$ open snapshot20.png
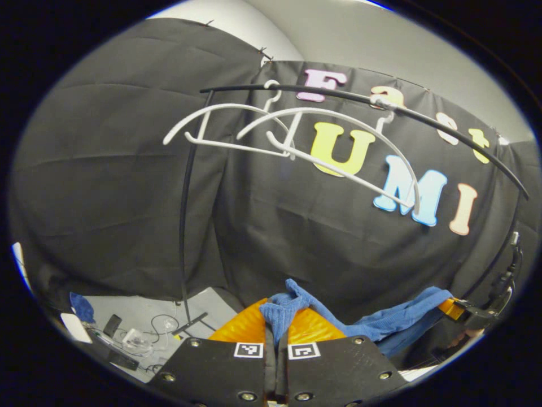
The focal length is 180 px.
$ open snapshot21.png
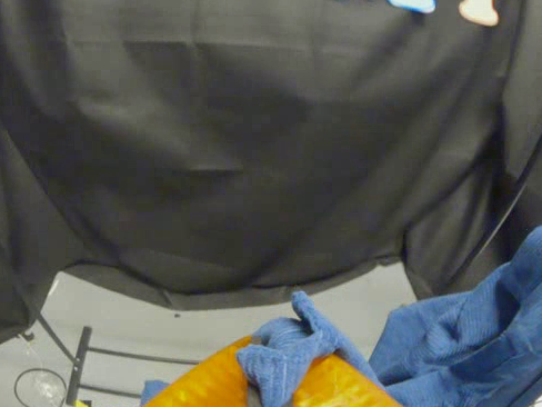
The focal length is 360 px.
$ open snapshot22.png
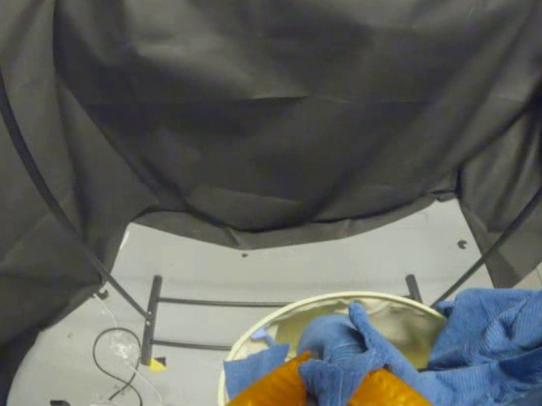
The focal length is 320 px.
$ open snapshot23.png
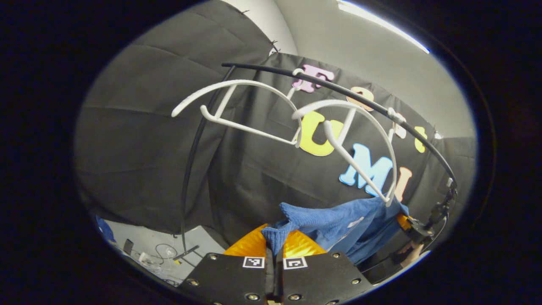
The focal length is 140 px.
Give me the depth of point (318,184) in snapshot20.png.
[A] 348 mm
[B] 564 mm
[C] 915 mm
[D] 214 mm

C

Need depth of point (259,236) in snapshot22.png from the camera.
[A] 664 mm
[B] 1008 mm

B

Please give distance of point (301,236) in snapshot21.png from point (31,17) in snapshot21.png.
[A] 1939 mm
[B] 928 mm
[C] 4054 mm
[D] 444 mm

B

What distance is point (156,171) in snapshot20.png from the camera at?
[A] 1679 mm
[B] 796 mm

B

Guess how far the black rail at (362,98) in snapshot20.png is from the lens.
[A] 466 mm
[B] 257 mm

B

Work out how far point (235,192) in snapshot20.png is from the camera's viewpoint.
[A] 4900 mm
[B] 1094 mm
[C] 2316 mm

B

